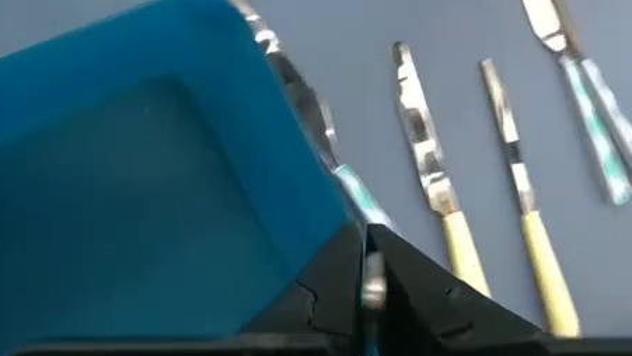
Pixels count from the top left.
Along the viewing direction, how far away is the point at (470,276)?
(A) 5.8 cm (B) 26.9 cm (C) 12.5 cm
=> B
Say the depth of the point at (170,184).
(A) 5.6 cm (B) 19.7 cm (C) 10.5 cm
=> B
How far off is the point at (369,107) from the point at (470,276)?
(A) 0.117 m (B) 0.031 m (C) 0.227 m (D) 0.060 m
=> A
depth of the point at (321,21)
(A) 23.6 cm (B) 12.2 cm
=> A
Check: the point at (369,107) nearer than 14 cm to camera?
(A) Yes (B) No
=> B
